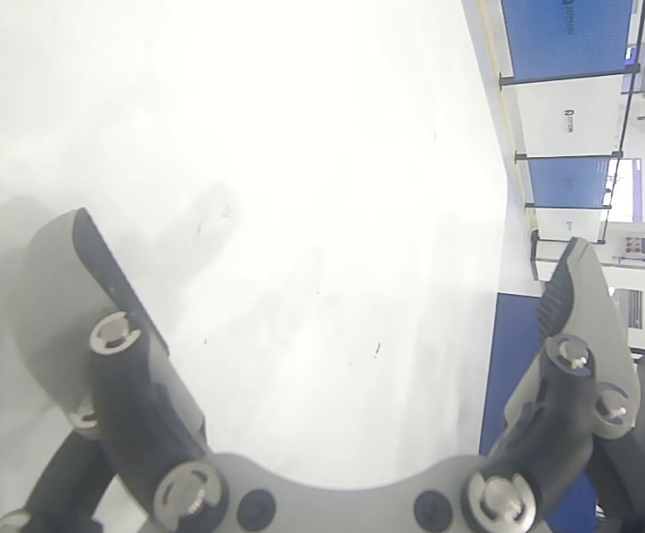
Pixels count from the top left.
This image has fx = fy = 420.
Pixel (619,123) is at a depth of 3.748 m.
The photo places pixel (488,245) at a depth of 0.672 m.
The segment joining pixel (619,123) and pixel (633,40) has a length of 1.062 m.
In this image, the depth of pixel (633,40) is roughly 2.876 m.
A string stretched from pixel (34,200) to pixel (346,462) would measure 0.250 m.
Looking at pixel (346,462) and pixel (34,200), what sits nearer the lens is pixel (34,200).
